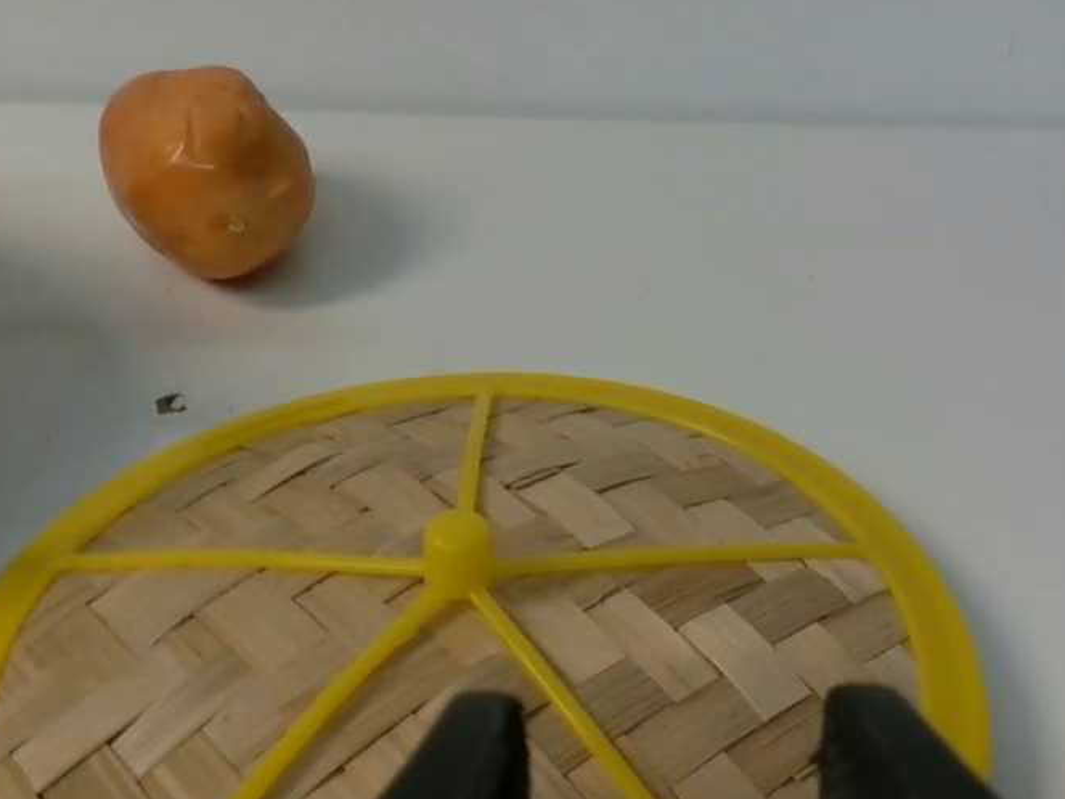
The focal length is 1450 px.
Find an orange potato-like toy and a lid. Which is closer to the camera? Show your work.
Orange potato-like toy: at (203, 155), depth: about 43.3 cm
Lid: at (545, 537), depth: about 33.7 cm
Comparison: 33.7 < 43.3
Answer: lid
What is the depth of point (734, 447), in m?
0.379
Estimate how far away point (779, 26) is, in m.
0.553
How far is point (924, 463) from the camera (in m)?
0.390
